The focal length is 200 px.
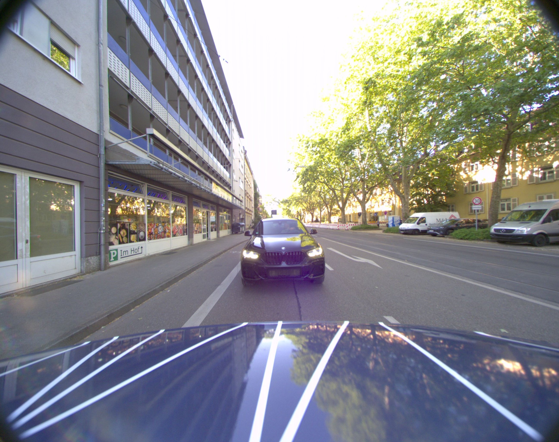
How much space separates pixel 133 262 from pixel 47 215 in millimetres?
3111

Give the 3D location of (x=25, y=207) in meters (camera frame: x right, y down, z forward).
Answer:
(-5.33, -0.32, 4.10)

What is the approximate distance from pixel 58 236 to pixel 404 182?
94.6 feet

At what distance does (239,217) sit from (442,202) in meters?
31.7

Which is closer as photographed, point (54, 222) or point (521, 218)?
point (54, 222)

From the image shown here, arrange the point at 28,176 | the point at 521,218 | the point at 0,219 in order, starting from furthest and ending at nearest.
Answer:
the point at 521,218, the point at 28,176, the point at 0,219

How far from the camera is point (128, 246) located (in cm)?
692

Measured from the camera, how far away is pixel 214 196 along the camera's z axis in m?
12.4

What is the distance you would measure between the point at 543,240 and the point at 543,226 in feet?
2.58

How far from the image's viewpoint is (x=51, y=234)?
4.56 meters

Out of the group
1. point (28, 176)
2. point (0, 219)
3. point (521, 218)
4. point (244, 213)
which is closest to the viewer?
point (0, 219)

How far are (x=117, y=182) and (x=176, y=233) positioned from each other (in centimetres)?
430

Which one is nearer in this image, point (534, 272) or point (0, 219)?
point (0, 219)

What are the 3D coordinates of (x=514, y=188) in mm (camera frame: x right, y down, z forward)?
(26977, -4014, 22653)

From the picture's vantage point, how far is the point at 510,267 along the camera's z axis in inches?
251

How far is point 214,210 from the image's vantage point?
1808 cm

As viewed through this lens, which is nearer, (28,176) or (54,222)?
(28,176)

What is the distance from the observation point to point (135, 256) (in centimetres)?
729

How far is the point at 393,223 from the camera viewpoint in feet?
94.4

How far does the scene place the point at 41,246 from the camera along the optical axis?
173 inches

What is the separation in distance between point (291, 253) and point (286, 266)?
0.28 meters

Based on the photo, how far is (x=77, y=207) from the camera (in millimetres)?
5087

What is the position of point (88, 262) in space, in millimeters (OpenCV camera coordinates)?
(-5179, 1044, 5289)
